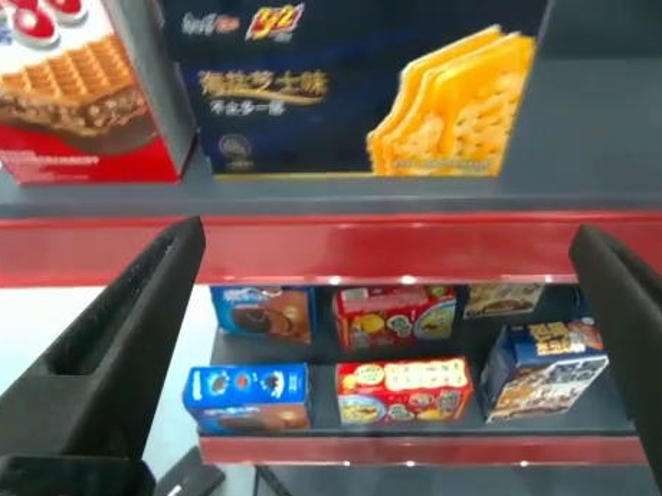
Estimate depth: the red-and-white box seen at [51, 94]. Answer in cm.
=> about 22.1 cm
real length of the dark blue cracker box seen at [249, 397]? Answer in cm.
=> about 13.9 cm
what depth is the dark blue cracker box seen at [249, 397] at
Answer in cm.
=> about 52.3 cm
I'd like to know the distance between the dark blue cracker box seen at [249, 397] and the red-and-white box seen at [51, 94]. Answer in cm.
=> about 37.7 cm
